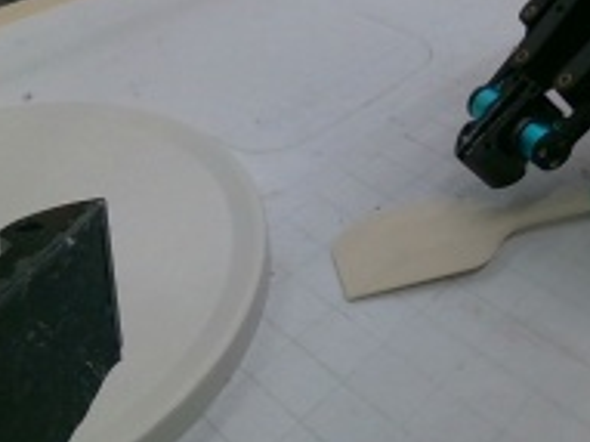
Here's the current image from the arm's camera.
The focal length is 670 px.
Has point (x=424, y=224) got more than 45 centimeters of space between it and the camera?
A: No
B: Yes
A
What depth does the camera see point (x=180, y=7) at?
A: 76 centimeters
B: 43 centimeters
B
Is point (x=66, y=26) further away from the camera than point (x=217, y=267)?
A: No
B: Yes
B
